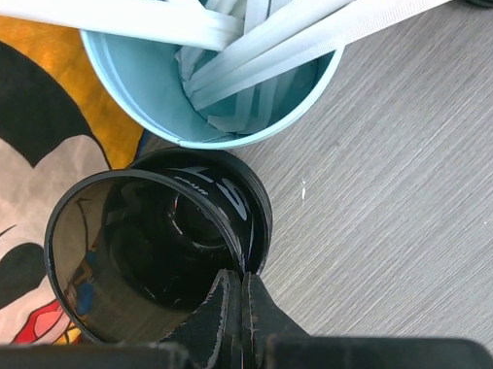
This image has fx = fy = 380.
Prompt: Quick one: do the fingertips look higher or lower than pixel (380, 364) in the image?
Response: The fingertips are higher in the image.

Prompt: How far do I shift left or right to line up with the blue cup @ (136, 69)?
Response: Roughly 4.9 cm to the left.

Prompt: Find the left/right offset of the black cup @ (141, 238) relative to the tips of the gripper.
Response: Roughly 5.6 cm to the left for the black cup @ (141, 238).

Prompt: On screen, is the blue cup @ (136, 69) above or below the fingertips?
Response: The blue cup @ (136, 69) appears above the fingertips in the frame.

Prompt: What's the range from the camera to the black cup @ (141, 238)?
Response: Looks like 21.2 cm.

